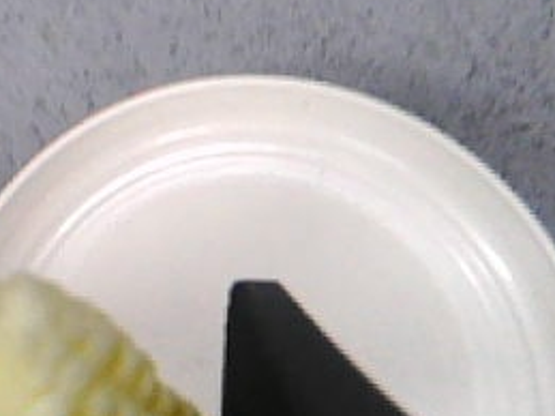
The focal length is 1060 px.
The spot at pixel (x=453, y=277) is at a depth of 35.0 cm.
The depth of the spot at pixel (x=294, y=95) is 34.4 cm.
The z-distance from the camera to the spot at pixel (x=519, y=209) is 33.8 cm.
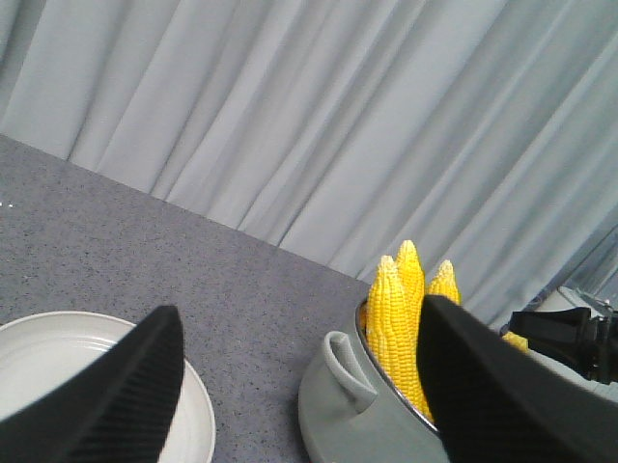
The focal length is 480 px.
The spot at pixel (x=32, y=137) is at a depth of 70.9 cm.
The depth of the spot at pixel (x=280, y=419) is 49.6 cm.
The z-distance from the camera to the spot at pixel (x=421, y=126) is 80.5 cm.
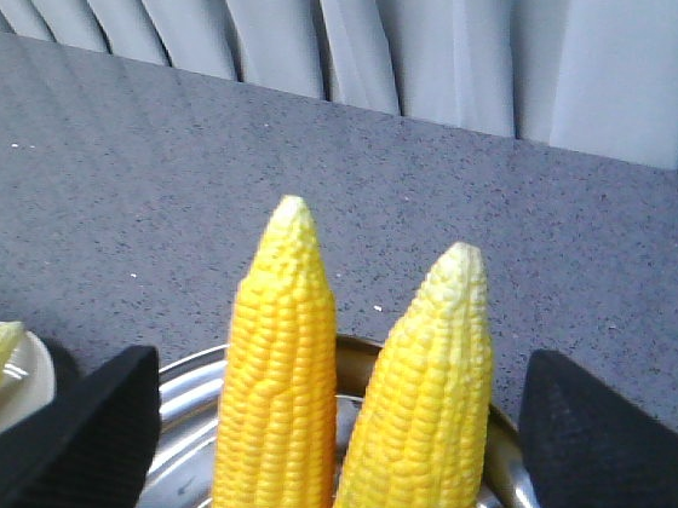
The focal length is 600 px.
The spot at pixel (x=586, y=358) is at a depth of 37.6 cm.
The depth of the spot at pixel (x=189, y=142) is 63.6 cm.
The z-distance from the camera to the spot at pixel (x=177, y=244) is 53.0 cm.
